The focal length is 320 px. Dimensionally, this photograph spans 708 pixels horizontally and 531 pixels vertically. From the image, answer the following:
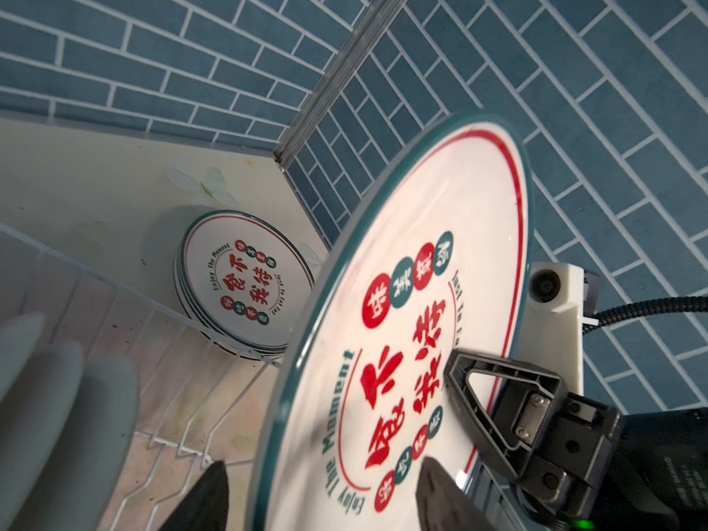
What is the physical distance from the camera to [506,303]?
0.21 m

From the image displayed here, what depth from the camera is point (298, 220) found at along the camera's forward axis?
0.63m

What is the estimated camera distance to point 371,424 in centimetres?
12.4

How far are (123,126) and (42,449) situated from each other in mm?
494

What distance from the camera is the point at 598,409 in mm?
204

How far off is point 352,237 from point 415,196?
33mm

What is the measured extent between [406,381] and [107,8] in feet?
1.60

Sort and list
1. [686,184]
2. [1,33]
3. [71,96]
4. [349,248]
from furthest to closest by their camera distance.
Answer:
[686,184], [71,96], [1,33], [349,248]

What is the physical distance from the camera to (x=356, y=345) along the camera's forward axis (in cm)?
10.0

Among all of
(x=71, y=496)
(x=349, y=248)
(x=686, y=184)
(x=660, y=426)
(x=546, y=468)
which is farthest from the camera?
(x=686, y=184)

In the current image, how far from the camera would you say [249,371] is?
38.0 cm

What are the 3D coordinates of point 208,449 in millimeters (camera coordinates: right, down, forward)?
(-149, 175, 300)

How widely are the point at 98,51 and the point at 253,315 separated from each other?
35.5 cm

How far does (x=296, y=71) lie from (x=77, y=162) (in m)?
0.39

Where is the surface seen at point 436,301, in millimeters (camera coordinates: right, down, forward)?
(36, 16, 148)

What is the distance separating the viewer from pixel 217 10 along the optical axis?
1.413 ft

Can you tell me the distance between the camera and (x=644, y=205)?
471 millimetres

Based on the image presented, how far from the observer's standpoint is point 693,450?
0.21m

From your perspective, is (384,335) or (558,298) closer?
(384,335)

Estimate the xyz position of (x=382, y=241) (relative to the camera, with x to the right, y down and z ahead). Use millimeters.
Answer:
(7, -6, 95)

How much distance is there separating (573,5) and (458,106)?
16.4cm

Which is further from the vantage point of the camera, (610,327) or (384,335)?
(610,327)

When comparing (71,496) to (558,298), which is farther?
(558,298)
